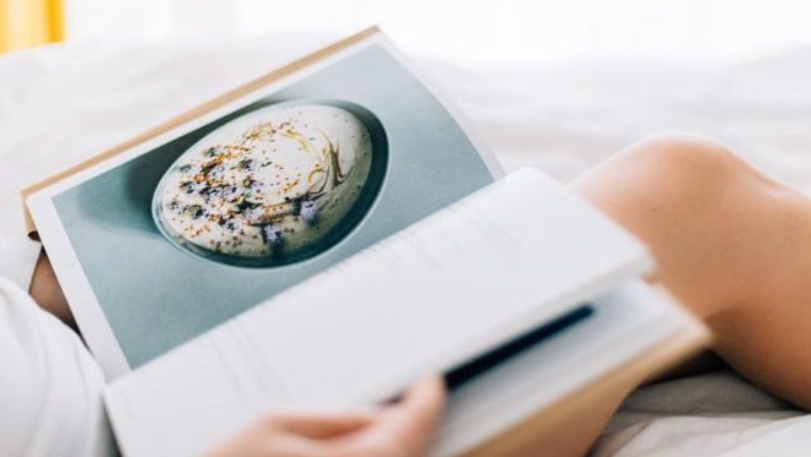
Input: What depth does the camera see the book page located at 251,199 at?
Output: 82 cm
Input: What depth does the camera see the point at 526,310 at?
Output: 63 cm
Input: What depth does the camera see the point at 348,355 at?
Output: 64 cm
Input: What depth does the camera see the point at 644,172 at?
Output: 82 cm
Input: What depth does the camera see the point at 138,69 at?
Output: 112 cm
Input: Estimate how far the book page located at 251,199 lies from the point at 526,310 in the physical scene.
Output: 25 cm
